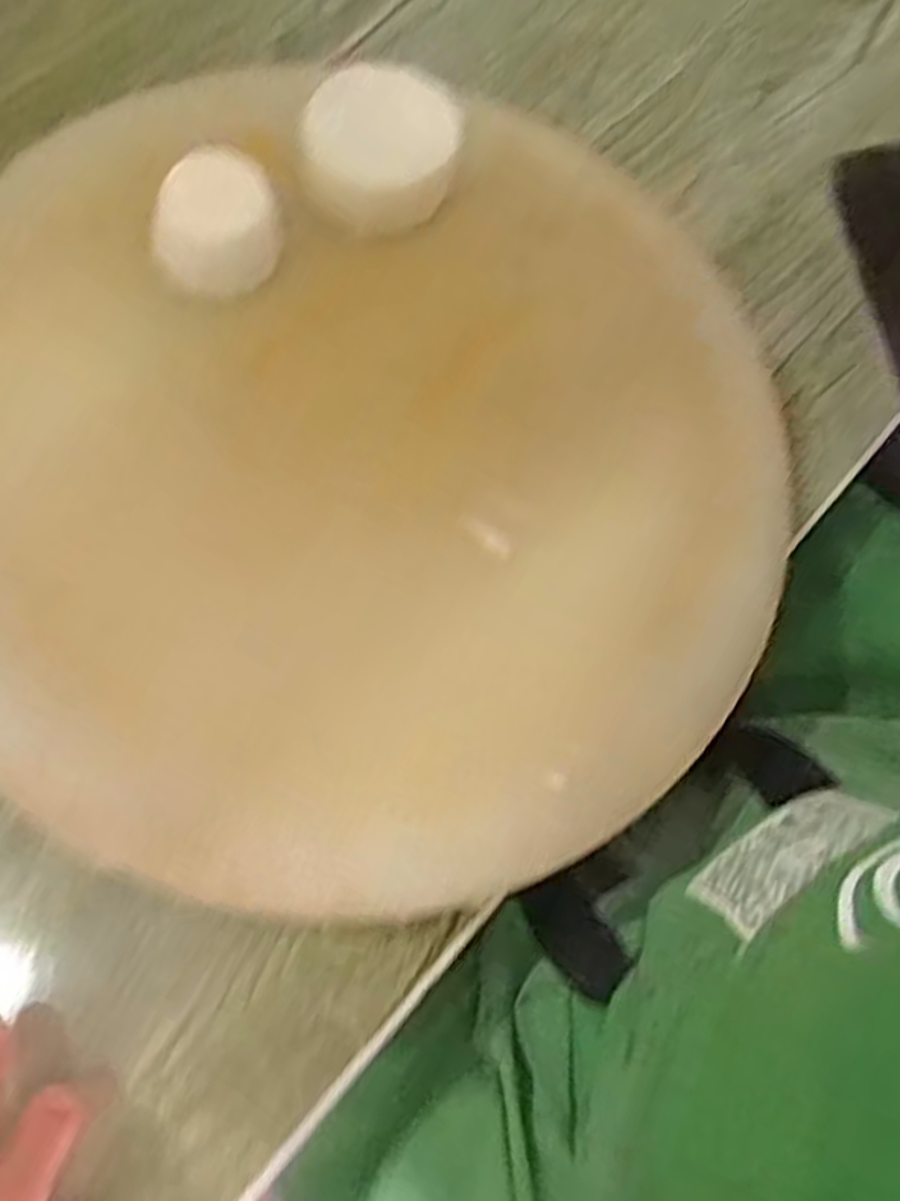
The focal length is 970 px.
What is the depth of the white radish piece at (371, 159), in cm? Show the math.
Endpoints: (380, 62), (380, 234)
Actual span: about 8.1 cm
Span in the image = 234 - 62 = 172 px
Distance from the camera = focal length * actual span / span in the image = 970 * 8.1 / 172 = 45.7 cm
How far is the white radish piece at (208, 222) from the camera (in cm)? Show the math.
Endpoints: (216, 145), (216, 300)
Actual span: about 7.1 cm
Span in the image = 300 - 145 = 155 px
Distance from the camera = focal length * actual span / span in the image = 970 * 7.1 / 155 = 44.4 cm
